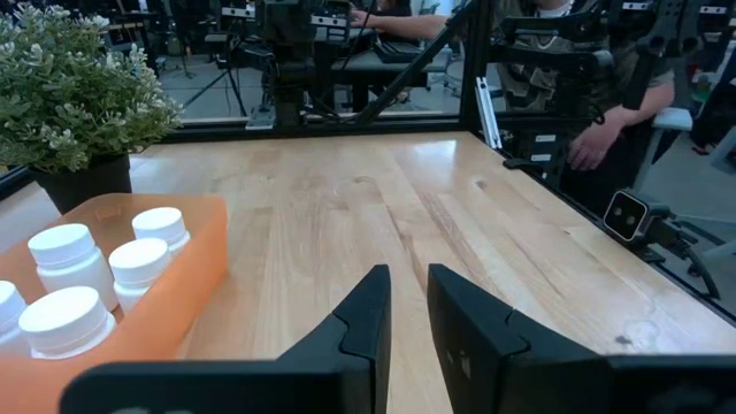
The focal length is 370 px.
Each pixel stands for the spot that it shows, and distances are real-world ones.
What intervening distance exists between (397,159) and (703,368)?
592 millimetres

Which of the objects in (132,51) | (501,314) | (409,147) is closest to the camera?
(501,314)

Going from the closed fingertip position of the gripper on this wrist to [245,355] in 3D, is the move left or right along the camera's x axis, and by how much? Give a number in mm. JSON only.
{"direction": "left", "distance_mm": 101}

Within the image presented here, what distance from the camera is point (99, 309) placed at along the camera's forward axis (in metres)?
0.215

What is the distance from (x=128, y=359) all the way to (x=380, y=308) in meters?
0.212

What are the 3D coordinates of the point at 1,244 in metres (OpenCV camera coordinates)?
(-0.392, 0.035, 0.392)

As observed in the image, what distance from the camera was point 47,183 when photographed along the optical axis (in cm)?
36.7

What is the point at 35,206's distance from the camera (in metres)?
0.467

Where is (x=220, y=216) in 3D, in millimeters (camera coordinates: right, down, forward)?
(-134, 5, 330)

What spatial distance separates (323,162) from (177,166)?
0.230m

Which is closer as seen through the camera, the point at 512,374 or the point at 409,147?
the point at 512,374

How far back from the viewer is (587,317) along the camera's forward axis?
306mm

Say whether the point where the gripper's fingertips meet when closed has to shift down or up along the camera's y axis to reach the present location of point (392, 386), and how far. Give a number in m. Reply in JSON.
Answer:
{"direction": "down", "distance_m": 0.100}

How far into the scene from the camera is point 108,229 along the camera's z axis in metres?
0.332

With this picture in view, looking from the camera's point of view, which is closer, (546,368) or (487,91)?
(546,368)

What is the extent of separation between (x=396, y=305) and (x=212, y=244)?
16.5 cm

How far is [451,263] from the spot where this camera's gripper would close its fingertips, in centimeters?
27.0

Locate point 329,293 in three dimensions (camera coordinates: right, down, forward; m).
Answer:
(-0.037, 0.073, 0.330)

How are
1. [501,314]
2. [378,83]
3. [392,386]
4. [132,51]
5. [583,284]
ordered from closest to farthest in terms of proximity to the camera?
[501,314] < [392,386] < [583,284] < [132,51] < [378,83]

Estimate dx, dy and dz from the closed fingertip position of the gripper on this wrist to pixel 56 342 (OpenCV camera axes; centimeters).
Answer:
(-17.8, 5.1, 8.7)

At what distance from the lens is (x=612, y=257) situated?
380 mm

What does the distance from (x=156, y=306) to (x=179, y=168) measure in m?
0.397

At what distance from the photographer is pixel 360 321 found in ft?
0.231

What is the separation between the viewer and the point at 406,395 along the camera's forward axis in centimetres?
24.4

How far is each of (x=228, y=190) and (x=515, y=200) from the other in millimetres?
387

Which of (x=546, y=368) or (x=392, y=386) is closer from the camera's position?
(x=546, y=368)

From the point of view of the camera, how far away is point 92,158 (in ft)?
1.189
